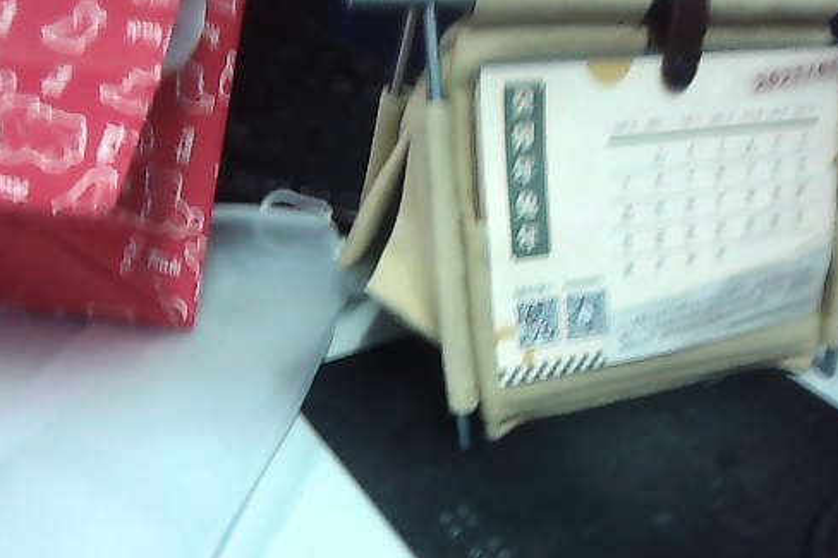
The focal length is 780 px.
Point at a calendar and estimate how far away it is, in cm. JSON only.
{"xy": [660, 218], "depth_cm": 30.4}
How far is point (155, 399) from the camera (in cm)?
29.9
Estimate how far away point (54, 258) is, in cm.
30.0
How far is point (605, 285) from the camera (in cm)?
30.0
